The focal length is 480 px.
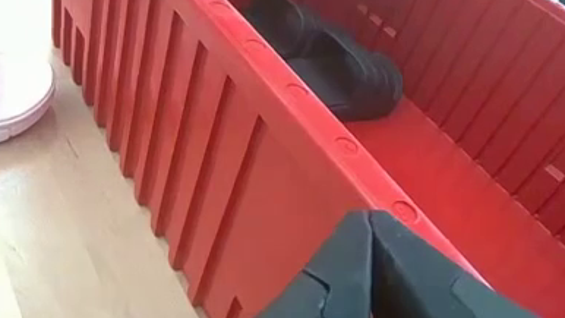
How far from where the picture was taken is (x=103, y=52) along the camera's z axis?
382 millimetres

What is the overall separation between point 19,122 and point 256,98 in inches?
10.30

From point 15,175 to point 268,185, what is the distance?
0.246 m

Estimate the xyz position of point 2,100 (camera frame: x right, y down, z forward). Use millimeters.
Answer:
(-213, -45, 385)

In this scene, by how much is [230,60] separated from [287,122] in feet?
0.148

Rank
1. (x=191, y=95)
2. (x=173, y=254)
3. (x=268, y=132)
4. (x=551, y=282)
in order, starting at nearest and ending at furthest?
1. (x=268, y=132)
2. (x=191, y=95)
3. (x=173, y=254)
4. (x=551, y=282)

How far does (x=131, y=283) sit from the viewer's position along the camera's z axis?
1.124 ft

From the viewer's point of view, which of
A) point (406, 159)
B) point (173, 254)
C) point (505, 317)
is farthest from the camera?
point (406, 159)

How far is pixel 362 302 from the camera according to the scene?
0.063 m

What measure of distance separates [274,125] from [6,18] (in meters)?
0.438

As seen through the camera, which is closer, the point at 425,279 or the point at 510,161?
the point at 425,279

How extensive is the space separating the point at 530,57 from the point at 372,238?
50.8 cm

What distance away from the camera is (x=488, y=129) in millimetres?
560

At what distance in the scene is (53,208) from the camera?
36.4cm

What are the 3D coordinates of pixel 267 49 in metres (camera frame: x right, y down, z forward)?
(-0.006, -0.049, 0.216)

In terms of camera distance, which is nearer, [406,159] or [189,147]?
[189,147]

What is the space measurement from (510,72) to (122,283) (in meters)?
0.455

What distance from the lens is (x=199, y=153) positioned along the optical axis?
0.920 feet

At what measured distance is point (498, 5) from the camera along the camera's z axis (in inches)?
20.58

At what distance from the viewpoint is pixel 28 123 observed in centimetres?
39.6

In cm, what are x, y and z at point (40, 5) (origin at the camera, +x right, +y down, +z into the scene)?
(-26.7, -17.1, 55.3)

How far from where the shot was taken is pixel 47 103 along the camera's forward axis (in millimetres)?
414

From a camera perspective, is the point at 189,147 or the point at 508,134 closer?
the point at 189,147
